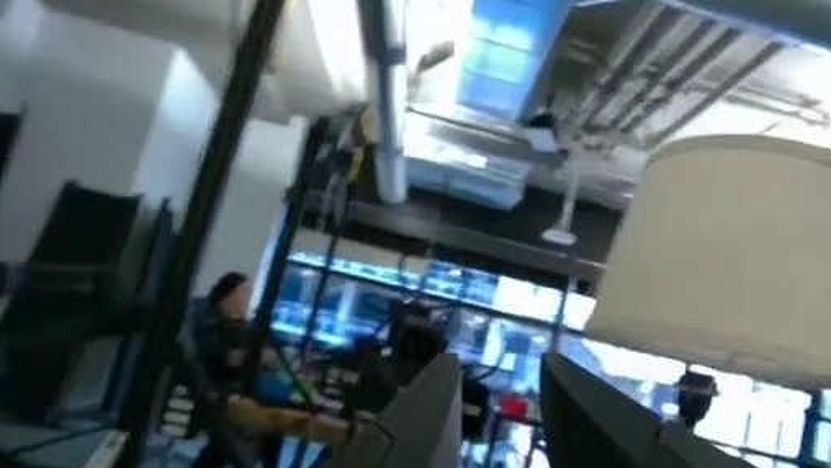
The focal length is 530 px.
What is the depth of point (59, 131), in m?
3.53
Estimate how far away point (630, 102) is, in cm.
373.0
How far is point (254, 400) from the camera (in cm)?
178.6
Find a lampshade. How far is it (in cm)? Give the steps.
Pixel: (743, 261)
Edge pixels: (717, 369), (772, 138)
Span in the image = √((772 - 717)² + (369 - 138)²) = 237 px
Actual span ≈ 22.6 cm
Depth = focal length × actual span / span in the image = 530 × 22.6 / 237 = 50.5 cm
